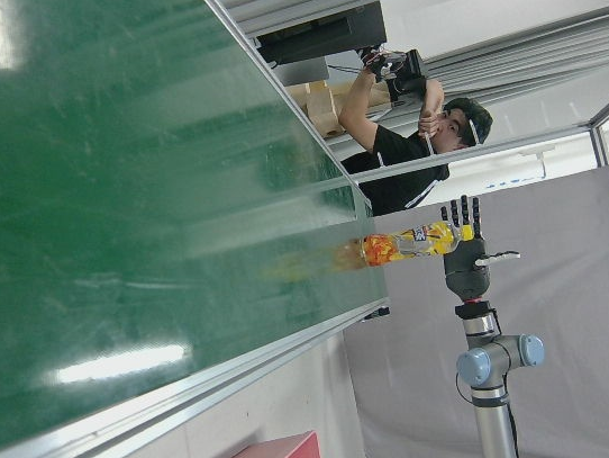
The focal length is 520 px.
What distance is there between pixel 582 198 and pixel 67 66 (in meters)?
1.679

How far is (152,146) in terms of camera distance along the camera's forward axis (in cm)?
24.7

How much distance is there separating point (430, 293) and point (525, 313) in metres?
0.288

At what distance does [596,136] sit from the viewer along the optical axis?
1.599 m

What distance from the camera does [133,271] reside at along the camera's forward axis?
0.693ft

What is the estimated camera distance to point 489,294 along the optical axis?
163.3 centimetres

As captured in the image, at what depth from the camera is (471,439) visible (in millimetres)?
1609

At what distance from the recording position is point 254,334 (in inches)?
13.32

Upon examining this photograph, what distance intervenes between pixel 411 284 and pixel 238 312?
4.702ft

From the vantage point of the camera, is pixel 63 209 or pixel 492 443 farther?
pixel 492 443

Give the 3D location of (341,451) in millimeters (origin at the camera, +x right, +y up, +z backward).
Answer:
(96, -586, -1363)

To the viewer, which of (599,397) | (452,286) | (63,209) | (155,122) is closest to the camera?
(63,209)

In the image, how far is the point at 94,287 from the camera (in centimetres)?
18.5

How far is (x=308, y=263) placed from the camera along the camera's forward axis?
0.550 m

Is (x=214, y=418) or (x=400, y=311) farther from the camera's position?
(x=400, y=311)

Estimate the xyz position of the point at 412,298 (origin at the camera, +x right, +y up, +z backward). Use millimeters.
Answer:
(353, -227, -1687)

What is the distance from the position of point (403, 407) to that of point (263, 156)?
1.422 meters
